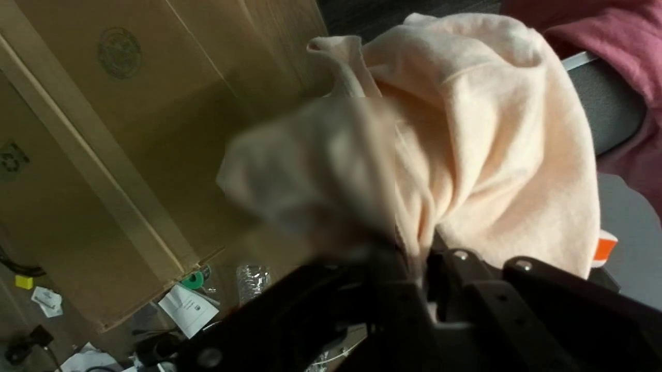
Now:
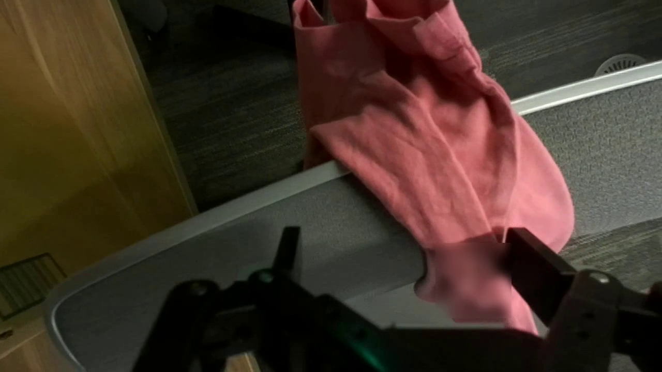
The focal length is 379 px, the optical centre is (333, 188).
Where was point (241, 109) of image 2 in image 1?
[355, 33]
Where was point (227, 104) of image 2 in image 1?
[341, 29]
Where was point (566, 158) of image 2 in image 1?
out of view
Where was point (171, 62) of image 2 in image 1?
out of view
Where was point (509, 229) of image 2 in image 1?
on the gripper
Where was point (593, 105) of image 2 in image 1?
out of view
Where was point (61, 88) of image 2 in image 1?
[257, 23]
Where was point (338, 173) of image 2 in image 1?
[588, 59]
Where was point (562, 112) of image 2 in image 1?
out of view
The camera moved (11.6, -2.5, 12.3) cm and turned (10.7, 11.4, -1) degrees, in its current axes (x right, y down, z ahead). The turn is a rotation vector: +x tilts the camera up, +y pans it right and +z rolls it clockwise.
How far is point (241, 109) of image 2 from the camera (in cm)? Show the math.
Same point in image 1: (355, 33)
Lens distortion: small
Corrected for the turn = (355, 33) rotated by (-10.7, -11.4, 1) degrees = (282, 110)
Shift in x = 282 - 241 = 41 px
Pixels from centre = 282 - 333 = -51 px
Depth = (focal length · move right - pixels from centre · move ahead) / shift = (379 · 11.6 - (-51) · 12.3) / 41 = (4396.4 - (-627.3)) / 41 = 5023.7 / 41 = 122.5 cm
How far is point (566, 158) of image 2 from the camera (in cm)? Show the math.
Same point in image 1: out of view, so can't triangulate
Depth ≈ 18.2 cm
